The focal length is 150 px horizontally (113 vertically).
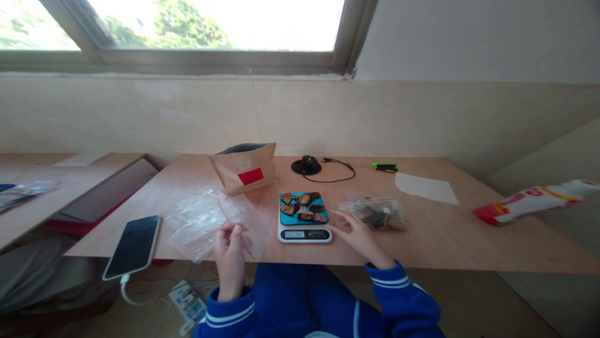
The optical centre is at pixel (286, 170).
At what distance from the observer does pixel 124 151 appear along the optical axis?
67.4 centimetres

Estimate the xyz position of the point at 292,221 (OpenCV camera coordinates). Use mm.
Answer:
(15, 176, 388)

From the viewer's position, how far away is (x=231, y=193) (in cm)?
47.1

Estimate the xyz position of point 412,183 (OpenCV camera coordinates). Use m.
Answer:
(0.453, 0.066, 0.538)

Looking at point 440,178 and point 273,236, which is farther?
point 440,178

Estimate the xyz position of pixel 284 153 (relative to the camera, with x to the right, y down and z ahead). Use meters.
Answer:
(-0.010, -0.102, 0.695)

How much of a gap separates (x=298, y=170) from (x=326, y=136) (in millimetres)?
219

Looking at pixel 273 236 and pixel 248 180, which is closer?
pixel 273 236

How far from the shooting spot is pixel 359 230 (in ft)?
1.02

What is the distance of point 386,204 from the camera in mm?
437

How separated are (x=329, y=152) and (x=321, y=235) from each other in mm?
461

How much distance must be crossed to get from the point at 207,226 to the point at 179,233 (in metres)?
0.06

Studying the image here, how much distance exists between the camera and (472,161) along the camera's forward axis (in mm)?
655

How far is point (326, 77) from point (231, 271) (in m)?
0.65

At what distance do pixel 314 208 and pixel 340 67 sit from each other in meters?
0.53

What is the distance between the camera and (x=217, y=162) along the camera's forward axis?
1.200 ft

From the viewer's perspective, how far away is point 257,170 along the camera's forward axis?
16.63 inches

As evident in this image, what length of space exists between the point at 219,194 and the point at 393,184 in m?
0.60

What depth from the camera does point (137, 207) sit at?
456 mm

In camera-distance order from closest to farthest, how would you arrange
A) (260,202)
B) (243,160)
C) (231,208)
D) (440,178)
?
(243,160)
(231,208)
(260,202)
(440,178)

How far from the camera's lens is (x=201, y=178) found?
0.57 metres

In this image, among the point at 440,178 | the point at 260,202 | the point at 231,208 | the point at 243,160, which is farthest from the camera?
the point at 440,178
